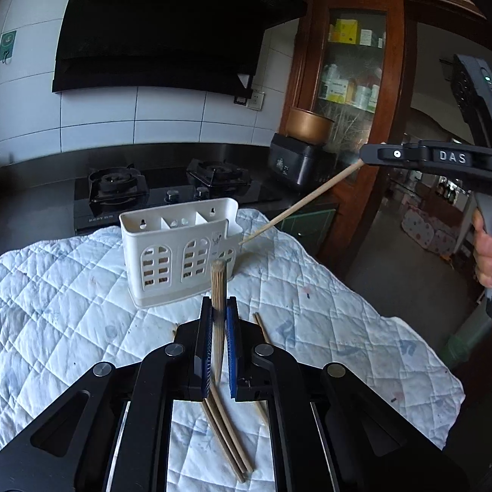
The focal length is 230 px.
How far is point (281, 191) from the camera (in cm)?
98.8
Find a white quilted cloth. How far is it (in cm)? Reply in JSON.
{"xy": [61, 310], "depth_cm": 31.1}
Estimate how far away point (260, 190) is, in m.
0.952
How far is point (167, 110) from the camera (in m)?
0.910
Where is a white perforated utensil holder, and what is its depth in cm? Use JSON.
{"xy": [170, 243], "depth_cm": 31.0}
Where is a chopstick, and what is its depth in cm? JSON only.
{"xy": [360, 163], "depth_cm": 18.3}
